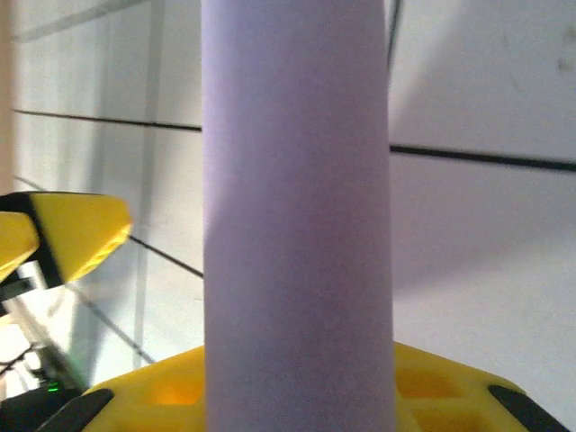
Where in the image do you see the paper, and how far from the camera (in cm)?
(297, 198), 5.0 cm

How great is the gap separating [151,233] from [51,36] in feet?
1.031

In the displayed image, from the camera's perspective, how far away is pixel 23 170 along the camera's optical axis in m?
0.535

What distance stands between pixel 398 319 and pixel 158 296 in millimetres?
207

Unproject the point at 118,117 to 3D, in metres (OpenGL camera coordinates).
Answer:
(-0.154, 0.093, -0.321)

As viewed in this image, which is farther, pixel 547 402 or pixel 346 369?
pixel 547 402

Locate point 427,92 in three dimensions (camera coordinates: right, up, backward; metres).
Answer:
(0.057, 0.052, -0.143)

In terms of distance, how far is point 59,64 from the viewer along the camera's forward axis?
0.409 metres

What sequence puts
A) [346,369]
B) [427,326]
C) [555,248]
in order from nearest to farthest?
[346,369] → [555,248] → [427,326]

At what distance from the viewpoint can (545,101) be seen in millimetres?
118

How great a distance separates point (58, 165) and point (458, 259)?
0.465m

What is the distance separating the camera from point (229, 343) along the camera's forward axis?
0.053 metres

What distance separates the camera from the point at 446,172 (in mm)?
140

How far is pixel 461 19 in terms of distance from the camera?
0.438 ft

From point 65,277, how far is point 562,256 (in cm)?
25.0

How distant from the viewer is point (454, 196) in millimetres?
139

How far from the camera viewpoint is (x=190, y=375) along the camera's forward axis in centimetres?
6.9

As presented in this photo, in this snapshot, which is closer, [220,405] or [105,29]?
[220,405]
